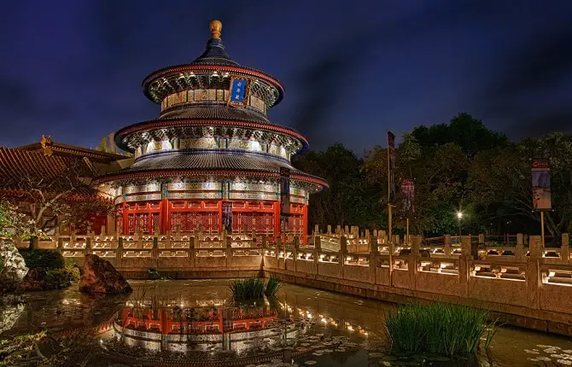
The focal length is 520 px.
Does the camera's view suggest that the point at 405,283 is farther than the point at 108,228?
No

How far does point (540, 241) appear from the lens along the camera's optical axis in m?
17.8

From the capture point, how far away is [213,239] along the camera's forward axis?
2891 cm

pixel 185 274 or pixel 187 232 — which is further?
pixel 187 232

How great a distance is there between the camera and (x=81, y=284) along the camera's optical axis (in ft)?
63.8

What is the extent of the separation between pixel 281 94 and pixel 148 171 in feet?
50.5

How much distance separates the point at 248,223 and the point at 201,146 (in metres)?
6.76

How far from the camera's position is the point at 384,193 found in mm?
49625

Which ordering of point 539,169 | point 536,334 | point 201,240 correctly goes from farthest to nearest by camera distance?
point 201,240 → point 539,169 → point 536,334

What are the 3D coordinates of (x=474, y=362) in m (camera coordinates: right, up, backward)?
(3.38, -3.21, -9.29)

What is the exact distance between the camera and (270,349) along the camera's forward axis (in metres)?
10.3

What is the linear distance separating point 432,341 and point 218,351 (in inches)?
161

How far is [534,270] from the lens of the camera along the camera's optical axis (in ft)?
39.2

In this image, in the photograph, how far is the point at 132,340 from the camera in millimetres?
11109

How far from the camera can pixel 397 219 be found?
1804 inches

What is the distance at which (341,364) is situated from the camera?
9.41 m

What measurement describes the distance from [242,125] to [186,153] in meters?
4.76

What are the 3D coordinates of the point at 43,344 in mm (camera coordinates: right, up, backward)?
(-5052, -3347, -10766)

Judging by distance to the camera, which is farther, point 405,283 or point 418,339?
point 405,283

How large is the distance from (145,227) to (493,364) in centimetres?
3028

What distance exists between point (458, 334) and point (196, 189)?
2751 cm

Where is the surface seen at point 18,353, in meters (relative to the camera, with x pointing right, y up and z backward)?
(-5.16, -3.28, -9.98)

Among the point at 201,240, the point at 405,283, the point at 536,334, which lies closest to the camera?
the point at 536,334
